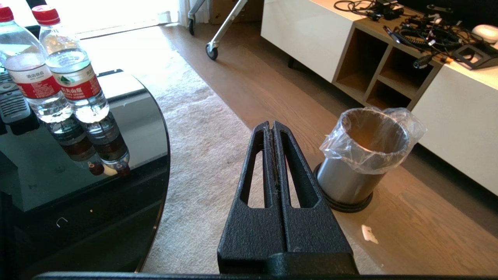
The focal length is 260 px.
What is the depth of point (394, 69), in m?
1.04
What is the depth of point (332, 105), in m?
1.32
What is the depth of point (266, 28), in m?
1.51
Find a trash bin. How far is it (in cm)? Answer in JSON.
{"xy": [374, 136], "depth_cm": 83.8}
